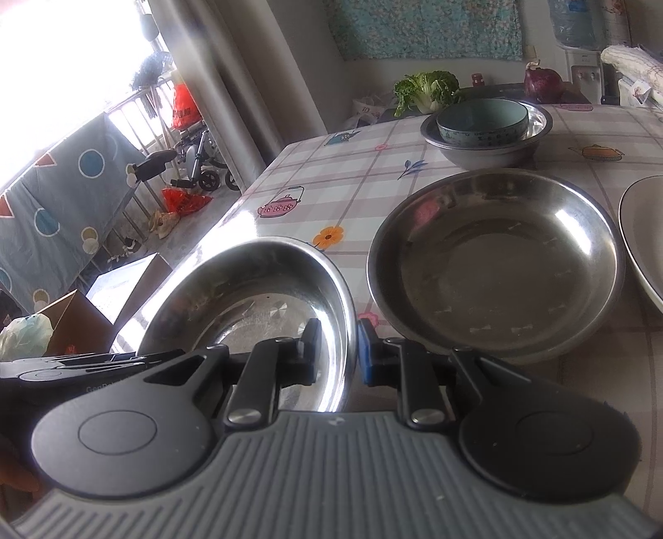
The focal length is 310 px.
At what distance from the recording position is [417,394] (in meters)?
0.07

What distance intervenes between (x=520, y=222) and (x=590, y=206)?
0.07 m

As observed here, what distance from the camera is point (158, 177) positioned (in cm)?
208.7

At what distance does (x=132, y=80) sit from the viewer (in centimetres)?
165.9

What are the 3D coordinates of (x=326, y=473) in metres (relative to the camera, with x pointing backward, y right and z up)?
(-0.044, -0.001, -0.034)

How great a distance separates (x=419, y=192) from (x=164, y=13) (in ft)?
5.55

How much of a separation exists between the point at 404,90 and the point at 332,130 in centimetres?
125.8

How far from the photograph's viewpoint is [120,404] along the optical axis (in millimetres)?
53

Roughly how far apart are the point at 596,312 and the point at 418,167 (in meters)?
0.29

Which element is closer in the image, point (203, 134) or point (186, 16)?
point (186, 16)

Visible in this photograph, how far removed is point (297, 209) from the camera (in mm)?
413

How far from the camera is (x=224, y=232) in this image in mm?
455

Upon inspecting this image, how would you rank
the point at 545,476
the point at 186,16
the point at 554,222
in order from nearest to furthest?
the point at 545,476 → the point at 554,222 → the point at 186,16

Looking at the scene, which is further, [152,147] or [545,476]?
[152,147]

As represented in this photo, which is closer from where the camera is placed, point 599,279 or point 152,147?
point 599,279

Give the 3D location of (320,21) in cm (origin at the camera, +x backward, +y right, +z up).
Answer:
(-157.5, -8.1, 163.5)

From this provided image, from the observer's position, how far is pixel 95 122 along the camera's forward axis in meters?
1.60

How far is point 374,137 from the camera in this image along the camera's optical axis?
50.1cm

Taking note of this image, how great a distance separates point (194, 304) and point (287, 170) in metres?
0.39

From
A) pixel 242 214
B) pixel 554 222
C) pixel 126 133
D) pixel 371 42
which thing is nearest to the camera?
pixel 554 222

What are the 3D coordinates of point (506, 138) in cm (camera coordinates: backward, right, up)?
(-26.3, 18.1, 13.3)

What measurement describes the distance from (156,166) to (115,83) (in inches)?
37.57

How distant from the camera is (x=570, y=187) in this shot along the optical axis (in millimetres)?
196
